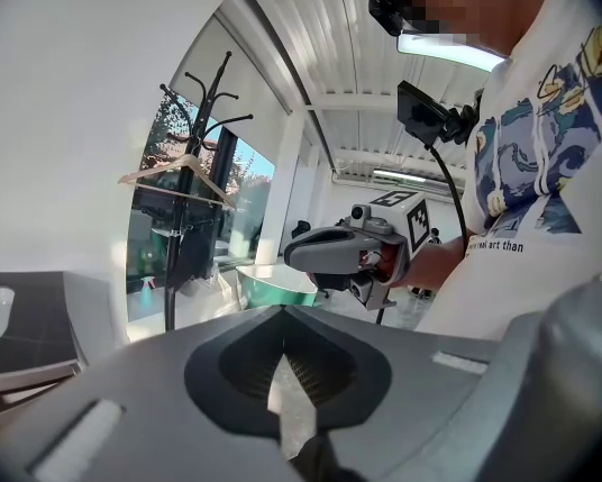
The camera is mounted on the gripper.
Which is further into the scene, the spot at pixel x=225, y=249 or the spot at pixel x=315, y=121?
the spot at pixel x=315, y=121
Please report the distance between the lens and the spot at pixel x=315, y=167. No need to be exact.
about 286 cm
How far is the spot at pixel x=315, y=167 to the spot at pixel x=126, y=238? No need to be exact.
about 286 cm
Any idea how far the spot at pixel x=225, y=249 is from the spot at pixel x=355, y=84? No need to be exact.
about 243 cm
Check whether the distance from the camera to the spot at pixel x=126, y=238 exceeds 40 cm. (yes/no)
yes
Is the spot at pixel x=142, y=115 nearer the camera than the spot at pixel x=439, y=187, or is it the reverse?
the spot at pixel x=142, y=115
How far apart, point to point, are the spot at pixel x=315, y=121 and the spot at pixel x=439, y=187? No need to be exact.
about 323 cm
